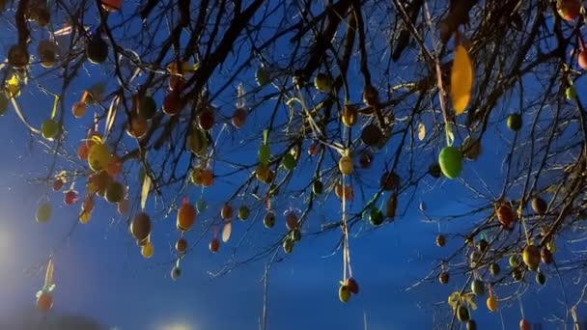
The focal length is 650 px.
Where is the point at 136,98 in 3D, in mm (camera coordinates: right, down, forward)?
(-285, -120, 1176)

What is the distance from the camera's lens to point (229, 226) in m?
2.09

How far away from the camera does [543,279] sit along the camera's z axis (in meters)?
2.45

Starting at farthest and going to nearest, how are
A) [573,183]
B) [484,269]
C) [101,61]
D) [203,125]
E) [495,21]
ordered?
1. [484,269]
2. [573,183]
3. [495,21]
4. [203,125]
5. [101,61]

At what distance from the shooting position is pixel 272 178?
7.09ft

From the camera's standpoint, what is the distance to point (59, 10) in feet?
4.92

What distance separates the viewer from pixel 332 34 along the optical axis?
5.45 feet

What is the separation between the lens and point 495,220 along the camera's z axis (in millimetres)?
2559

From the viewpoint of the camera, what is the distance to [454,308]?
7.93 ft

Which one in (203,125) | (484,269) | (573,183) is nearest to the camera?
(203,125)

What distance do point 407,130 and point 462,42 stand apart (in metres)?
1.23

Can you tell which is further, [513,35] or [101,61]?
[513,35]

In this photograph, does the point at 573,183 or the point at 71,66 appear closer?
the point at 71,66

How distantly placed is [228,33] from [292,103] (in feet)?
2.63

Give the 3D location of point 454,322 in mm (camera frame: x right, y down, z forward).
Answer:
(598, 588, 2408)

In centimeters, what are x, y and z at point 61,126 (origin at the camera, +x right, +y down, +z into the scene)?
(-45, -7, 125)

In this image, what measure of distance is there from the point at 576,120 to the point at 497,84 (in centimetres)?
69

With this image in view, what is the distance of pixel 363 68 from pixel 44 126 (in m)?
0.70

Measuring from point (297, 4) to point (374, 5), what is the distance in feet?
1.29

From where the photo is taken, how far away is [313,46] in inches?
70.2

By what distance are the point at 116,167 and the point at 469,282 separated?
174 cm

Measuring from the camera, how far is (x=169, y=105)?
1.11 meters
